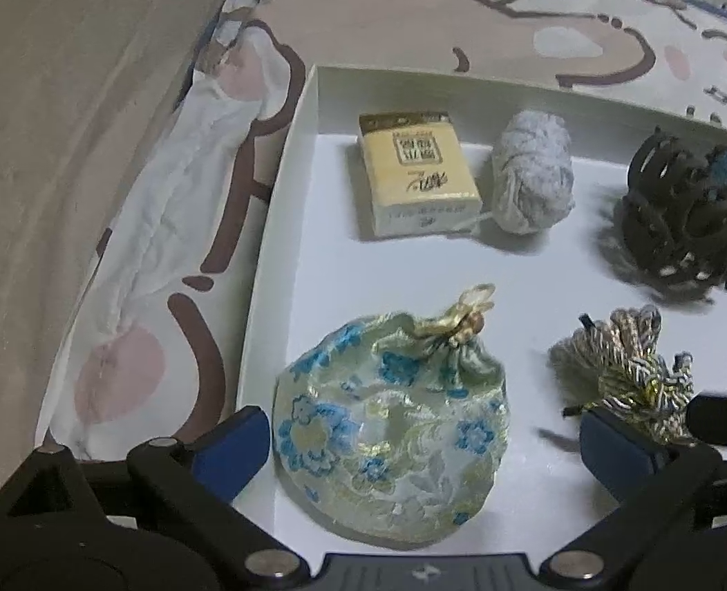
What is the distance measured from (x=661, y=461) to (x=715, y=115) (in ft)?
1.267

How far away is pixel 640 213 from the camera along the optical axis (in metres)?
0.246

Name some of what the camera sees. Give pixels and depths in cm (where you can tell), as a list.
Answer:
- floral drawstring pouch (392,425): 18.3 cm
- yellow box (416,173): 25.5 cm
- white tray (302,148)
- pale yarn ball (533,173): 23.9 cm
- twisted silver-gold cord (630,370)

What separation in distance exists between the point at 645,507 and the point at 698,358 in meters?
0.212

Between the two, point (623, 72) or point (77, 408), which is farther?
point (623, 72)

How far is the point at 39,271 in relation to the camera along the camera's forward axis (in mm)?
252

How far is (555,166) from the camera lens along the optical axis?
0.243 metres

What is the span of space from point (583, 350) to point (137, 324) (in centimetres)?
19.5

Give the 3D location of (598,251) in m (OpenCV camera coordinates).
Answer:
(0.130, -0.025, 0.266)

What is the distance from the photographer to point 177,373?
0.202 m

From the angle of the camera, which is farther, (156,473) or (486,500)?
(486,500)

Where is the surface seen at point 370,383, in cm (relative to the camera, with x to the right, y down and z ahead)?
(0.2, 3.4, 19.9)

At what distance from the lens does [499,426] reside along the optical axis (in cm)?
18.4

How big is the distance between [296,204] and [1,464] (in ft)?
0.653

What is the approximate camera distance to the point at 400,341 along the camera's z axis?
8.10 inches

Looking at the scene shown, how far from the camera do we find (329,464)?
0.592ft

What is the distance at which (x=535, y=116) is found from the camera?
0.868 feet

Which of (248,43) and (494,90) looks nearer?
(494,90)
